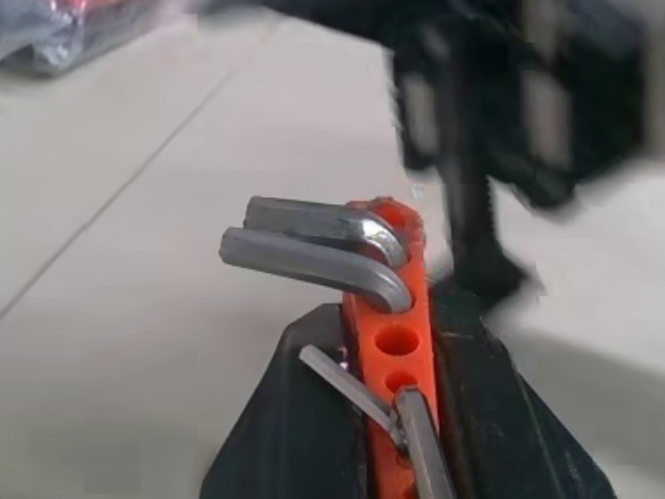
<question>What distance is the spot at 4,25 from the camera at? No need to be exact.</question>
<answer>Around 0.37 meters.</answer>
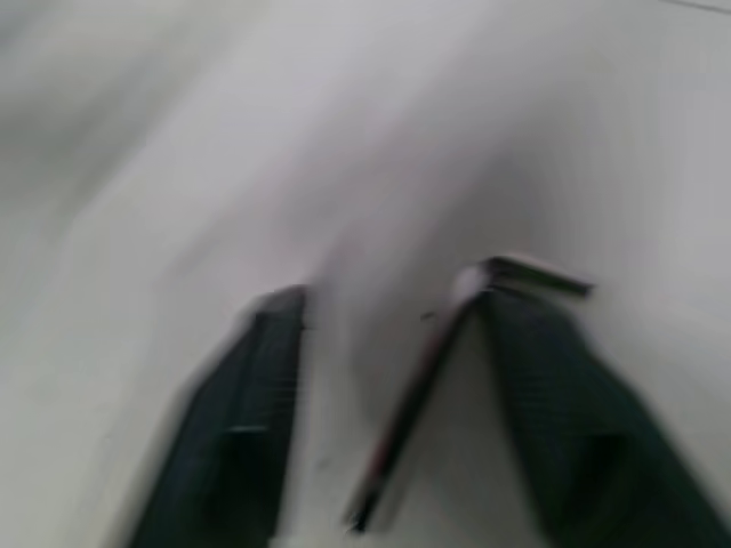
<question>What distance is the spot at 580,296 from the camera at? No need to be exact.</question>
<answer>Around 0.09 meters.</answer>
